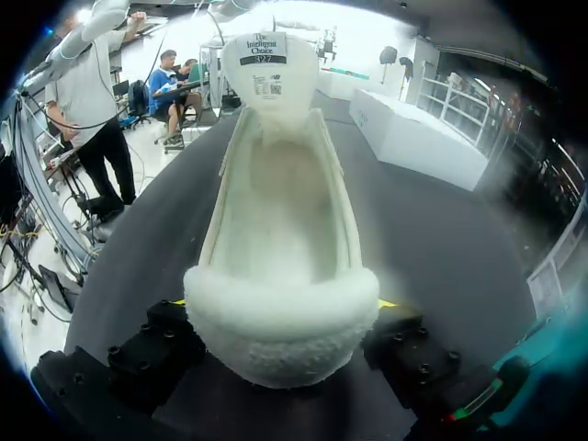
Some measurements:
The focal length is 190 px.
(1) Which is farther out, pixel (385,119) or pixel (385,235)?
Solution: The farther one is pixel (385,119).
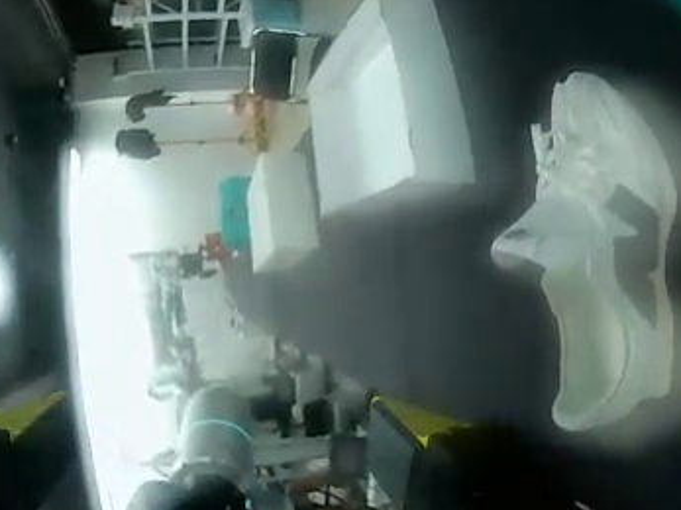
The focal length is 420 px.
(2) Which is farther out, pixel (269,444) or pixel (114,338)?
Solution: The farther one is pixel (114,338).
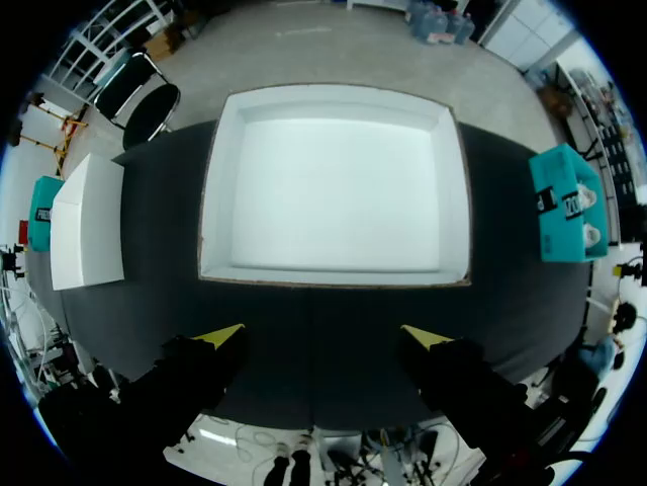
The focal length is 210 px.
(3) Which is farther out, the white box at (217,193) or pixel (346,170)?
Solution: The farther one is pixel (346,170).
